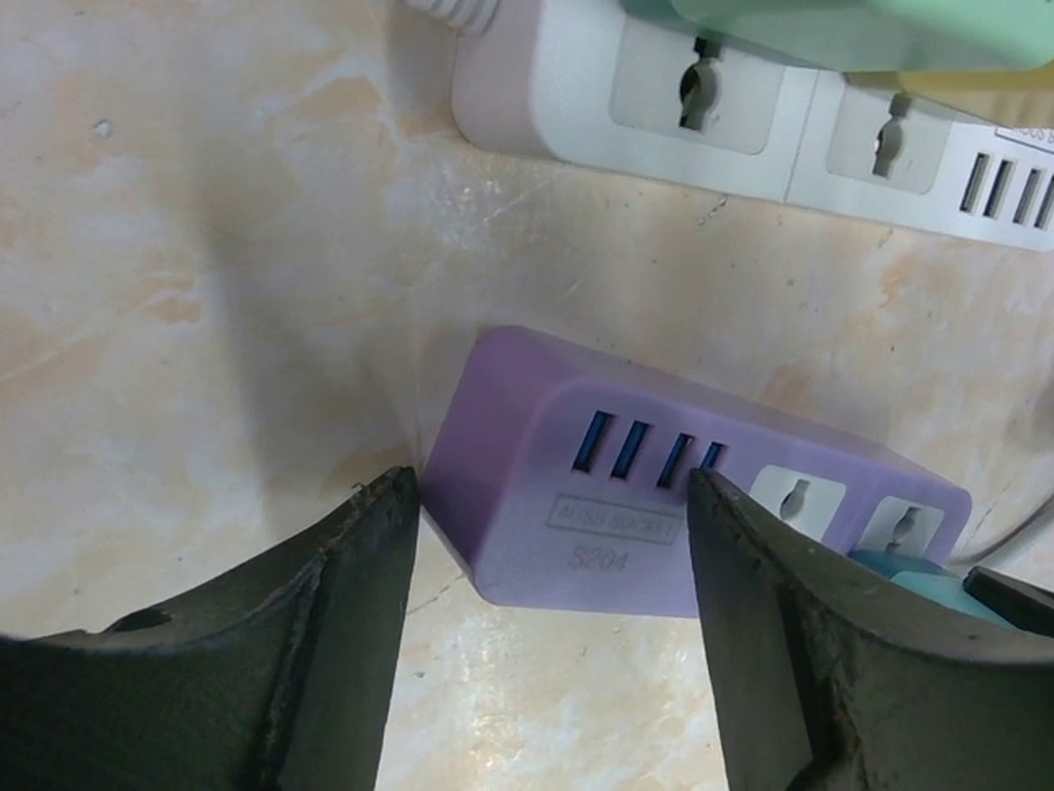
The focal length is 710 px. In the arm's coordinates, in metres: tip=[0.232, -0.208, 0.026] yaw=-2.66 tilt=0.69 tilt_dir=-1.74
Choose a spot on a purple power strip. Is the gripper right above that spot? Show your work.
Purple power strip: at (575, 440)
Spot straight below the gripper: (550, 488)
Gap right in the image ~ -0.003 m
Gap up in the image ~ 0.018 m
Image right, in the arm's axes = (cos(yaw), sin(yaw)) = (cos(-2.66), sin(-2.66)) = (-0.886, -0.463)
Image up, in the arm's axes = (-sin(yaw), cos(yaw)) = (0.463, -0.886)
Move = gap right * image right + gap up * image up = -0.003 * (-0.886, -0.463) + 0.018 * (0.463, -0.886) = (0.011, -0.015) m
Target = tip + move = (0.232, -0.208) + (0.011, -0.015) = (0.243, -0.223) m
Distance to move = sqrt(0.011**2 + (-0.015)**2) = 0.019 m
Lined up (within 0.02 m)? 0.019 < 0.02, so yes
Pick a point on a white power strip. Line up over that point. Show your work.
White power strip: at (588, 89)
Spot straight below the gripper: (550, 488)
Gap right in the image ~ -0.003 m
Gap up in the image ~ 0.076 m
Image right, in the arm's axes = (cos(yaw), sin(yaw)) = (cos(-2.66), sin(-2.66)) = (-0.886, -0.463)
Image up, in the arm's axes = (-sin(yaw), cos(yaw)) = (0.463, -0.886)
Move = gap right * image right + gap up * image up = -0.003 * (-0.886, -0.463) + 0.076 * (0.463, -0.886) = (0.038, -0.066) m
Target = tip + move = (0.232, -0.208) + (0.038, -0.066) = (0.270, -0.274) m
Distance to move = sqrt(0.038**2 + (-0.066)**2) = 0.076 m
Lined up already (within 0.02 m)? 0.076 >= 0.02, so no
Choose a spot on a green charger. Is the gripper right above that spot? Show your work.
Green charger: at (832, 33)
Spot straight below the gripper: (550, 488)
Gap right in the image ~ 0.017 m
Gap up in the image ~ 0.082 m
Image right, in the arm's axes = (cos(yaw), sin(yaw)) = (cos(-2.66), sin(-2.66)) = (-0.886, -0.463)
Image up, in the arm's axes = (-sin(yaw), cos(yaw)) = (0.463, -0.886)
Move = gap right * image right + gap up * image up = 0.017 * (-0.886, -0.463) + 0.082 * (0.463, -0.886) = (0.023, -0.081) m
Target = tip + move = (0.232, -0.208) + (0.023, -0.081) = (0.255, -0.289) m
Distance to move = sqrt(0.023**2 + (-0.081)**2) = 0.084 m
Lined up (within 0.02 m)? 0.084 >= 0.02, so no
